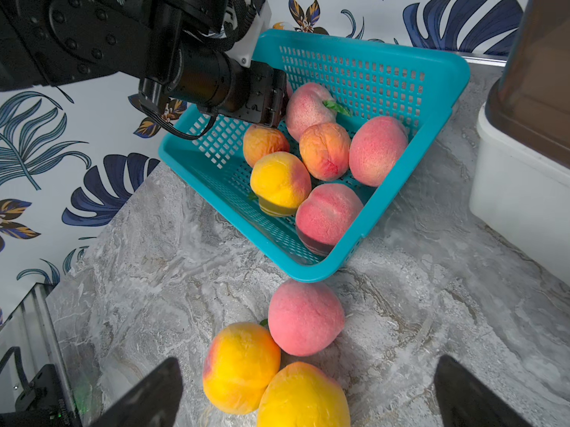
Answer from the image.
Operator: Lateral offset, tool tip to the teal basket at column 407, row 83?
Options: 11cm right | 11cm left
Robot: 11cm right
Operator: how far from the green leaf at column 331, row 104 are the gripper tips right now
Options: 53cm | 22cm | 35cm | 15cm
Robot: 35cm
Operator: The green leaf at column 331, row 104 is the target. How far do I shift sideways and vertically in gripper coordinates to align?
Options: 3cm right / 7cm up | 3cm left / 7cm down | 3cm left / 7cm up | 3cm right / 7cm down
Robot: 3cm right / 7cm up
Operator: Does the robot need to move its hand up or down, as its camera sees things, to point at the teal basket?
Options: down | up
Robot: up
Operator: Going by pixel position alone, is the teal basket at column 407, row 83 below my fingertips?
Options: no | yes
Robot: no
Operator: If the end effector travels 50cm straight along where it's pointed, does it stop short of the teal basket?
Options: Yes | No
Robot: No
